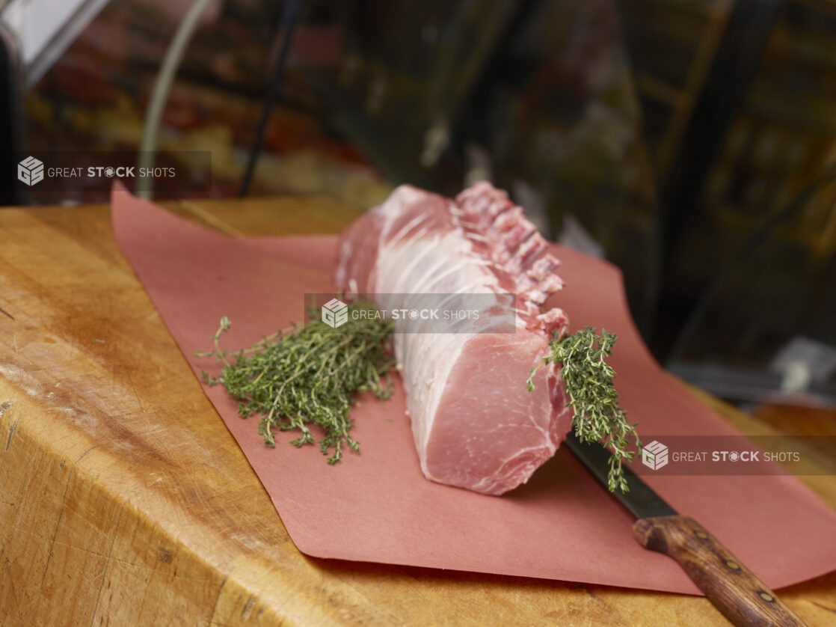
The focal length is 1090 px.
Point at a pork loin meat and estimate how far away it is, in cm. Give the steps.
Position in the image: (466, 365)
Opposite edges: (426, 192), (514, 485)
Size in the image = sqrt((514 - 426)^2 + (485 - 192)^2) = 306 px
Real size ≈ 24.0 cm
Depth = focal length * real size / size in the image = 1090 * 24.0 / 306 = 85.5 cm
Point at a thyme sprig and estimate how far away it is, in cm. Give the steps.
Position in the image: (307, 377)
Opposite edges: (206, 382), (393, 365)
Size in the image = sqrt((393 - 206)^2 + (382 - 365)^2) = 188 px
Real size ≈ 15.0 cm
Depth = focal length * real size / size in the image = 1090 * 15.0 / 188 = 87.0 cm
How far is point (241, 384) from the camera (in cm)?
85.5
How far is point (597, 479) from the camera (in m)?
0.907
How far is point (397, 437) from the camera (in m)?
0.881
